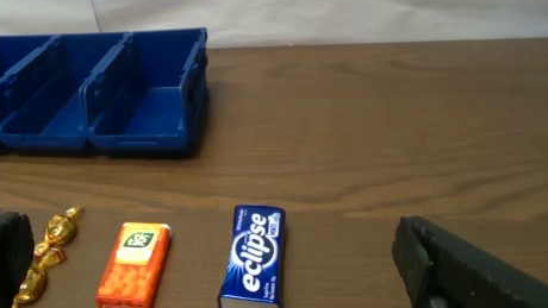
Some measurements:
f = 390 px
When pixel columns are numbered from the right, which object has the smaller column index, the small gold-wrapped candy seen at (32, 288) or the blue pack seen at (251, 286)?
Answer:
the blue pack
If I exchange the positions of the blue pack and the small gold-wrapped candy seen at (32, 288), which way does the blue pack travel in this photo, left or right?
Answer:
left
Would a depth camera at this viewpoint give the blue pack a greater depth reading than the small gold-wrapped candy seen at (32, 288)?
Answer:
yes
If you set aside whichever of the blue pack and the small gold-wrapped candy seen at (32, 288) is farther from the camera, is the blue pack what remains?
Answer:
no
